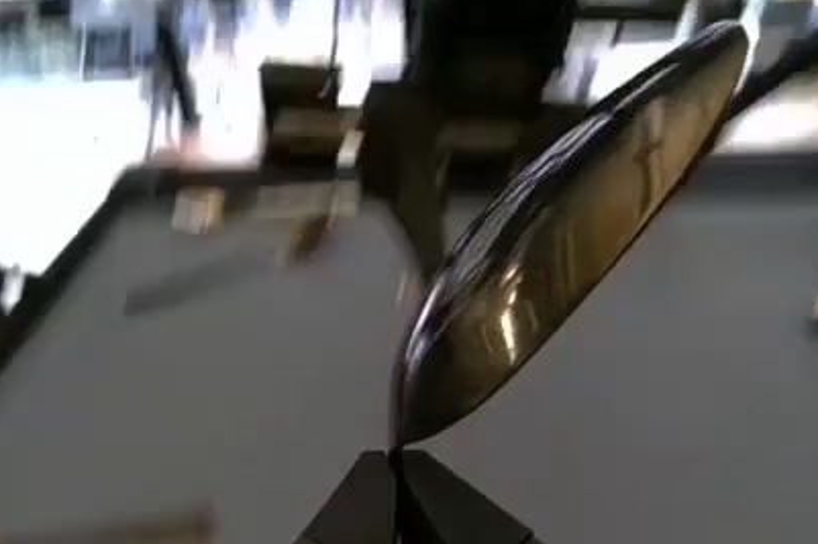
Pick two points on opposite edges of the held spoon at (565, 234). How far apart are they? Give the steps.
Real size ≈ 2.2 cm
Endpoints: (510, 184), (607, 271)
Size in the image = √((607 - 510)² + (271 - 184)²) = 130 px
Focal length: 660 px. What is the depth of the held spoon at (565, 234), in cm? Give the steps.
Distance from the camera = focal length · real size / size in the image = 660 · 2.2 / 130 = 11.2 cm
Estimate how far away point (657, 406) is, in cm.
40.8
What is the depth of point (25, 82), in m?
3.27
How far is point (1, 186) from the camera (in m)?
2.81
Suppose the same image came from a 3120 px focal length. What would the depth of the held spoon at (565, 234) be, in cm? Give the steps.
Distance from the camera = focal length · real size / size in the image = 3120 · 2.2 / 130 = 52.8 cm
